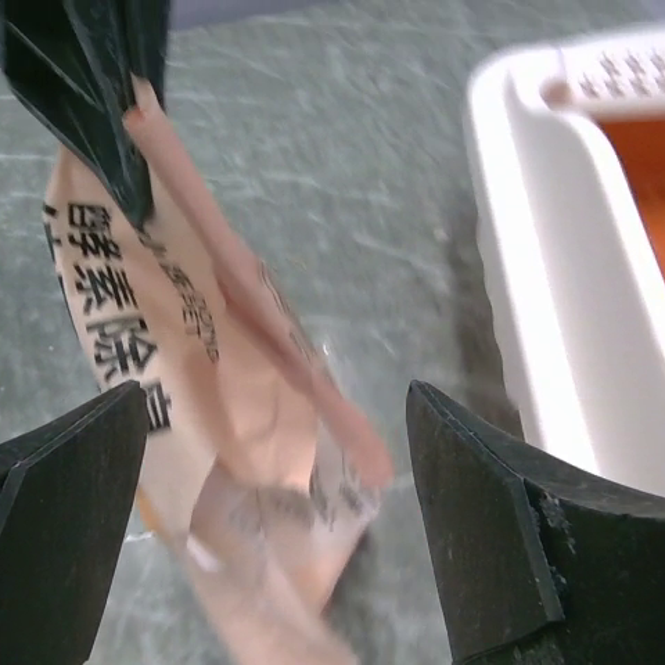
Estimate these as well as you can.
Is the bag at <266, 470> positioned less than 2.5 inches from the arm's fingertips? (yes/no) No
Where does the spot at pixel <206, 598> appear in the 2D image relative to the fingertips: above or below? Below
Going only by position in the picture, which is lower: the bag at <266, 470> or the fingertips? The bag at <266, 470>
